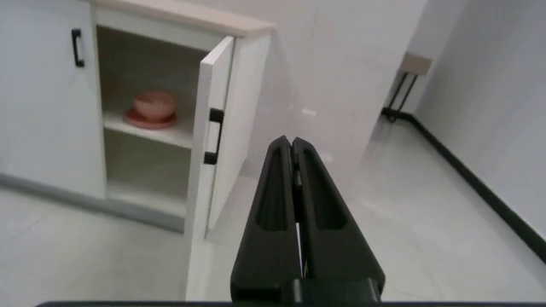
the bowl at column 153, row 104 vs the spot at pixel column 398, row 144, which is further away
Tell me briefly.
Looks like the spot at pixel column 398, row 144.

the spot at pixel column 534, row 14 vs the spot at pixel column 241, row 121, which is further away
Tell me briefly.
Looks like the spot at pixel column 534, row 14.

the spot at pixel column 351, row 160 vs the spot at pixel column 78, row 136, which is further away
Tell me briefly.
Looks like the spot at pixel column 351, row 160.

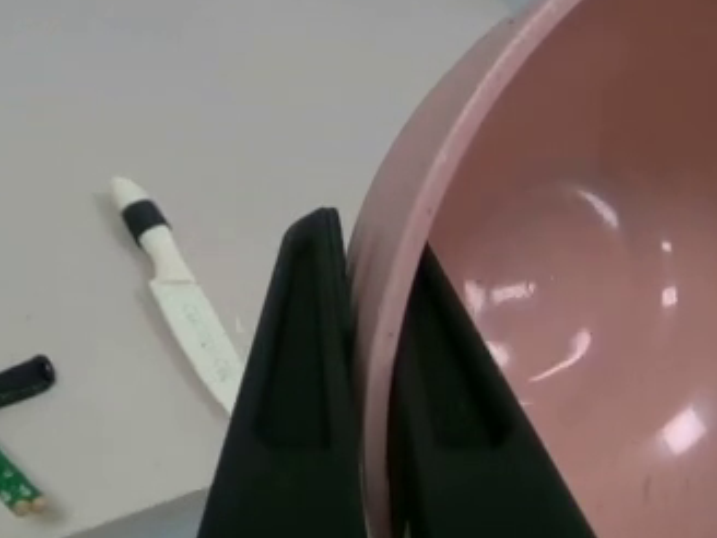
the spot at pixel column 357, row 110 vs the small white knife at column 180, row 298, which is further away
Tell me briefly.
Looks like the spot at pixel column 357, row 110.

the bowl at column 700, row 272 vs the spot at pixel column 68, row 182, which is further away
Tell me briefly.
Looks like the spot at pixel column 68, row 182.

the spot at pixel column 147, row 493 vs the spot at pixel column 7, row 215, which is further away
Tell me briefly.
Looks like the spot at pixel column 7, row 215.

